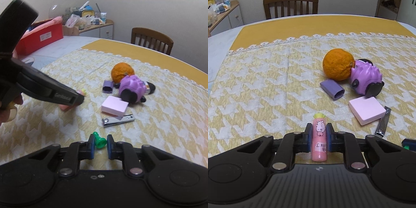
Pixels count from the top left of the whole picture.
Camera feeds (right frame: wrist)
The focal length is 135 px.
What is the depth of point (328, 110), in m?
0.194
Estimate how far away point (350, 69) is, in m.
0.202
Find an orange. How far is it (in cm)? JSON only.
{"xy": [338, 64], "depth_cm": 19.6}
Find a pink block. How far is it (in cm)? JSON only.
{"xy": [366, 112], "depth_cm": 17.6}
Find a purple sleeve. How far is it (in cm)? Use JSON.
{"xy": [332, 89], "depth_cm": 20.0}
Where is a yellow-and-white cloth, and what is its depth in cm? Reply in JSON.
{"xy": [257, 86], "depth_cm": 22.0}
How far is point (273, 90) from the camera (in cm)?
21.4
